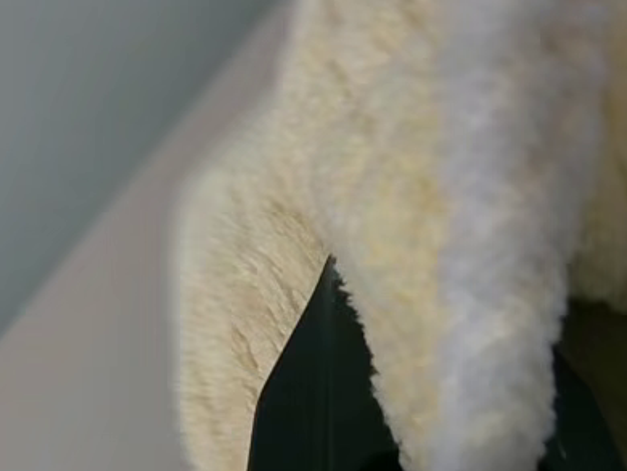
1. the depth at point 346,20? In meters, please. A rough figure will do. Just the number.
0.09
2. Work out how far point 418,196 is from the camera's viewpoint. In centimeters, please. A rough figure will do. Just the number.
6
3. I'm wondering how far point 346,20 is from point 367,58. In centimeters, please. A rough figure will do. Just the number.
1
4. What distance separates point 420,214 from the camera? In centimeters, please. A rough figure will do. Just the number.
6
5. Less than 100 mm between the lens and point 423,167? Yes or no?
yes
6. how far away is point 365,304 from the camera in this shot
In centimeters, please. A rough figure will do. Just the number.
6
